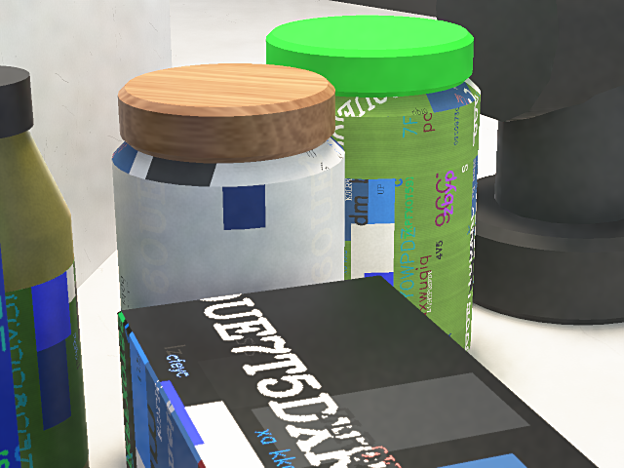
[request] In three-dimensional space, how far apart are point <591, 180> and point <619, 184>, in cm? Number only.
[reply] 1.3
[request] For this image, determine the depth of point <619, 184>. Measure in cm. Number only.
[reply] 47.7
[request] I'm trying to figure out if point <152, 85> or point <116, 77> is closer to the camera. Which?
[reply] point <152, 85>
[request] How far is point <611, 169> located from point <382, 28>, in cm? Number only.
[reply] 11.6
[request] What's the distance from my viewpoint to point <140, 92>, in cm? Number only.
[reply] 33.6
